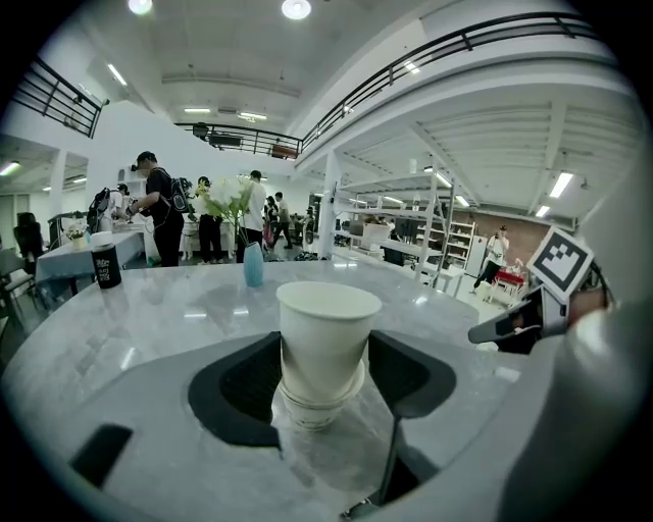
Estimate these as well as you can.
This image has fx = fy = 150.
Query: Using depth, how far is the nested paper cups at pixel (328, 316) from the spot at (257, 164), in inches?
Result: 207.4 inches
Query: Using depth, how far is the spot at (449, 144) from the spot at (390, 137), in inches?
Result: 44.5 inches
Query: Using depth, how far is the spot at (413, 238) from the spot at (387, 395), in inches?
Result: 262.2 inches
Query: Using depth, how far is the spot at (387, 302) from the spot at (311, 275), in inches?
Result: 10.7 inches
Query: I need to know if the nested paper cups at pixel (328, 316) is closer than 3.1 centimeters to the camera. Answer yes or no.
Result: no
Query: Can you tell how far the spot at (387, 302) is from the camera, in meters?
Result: 0.412 meters
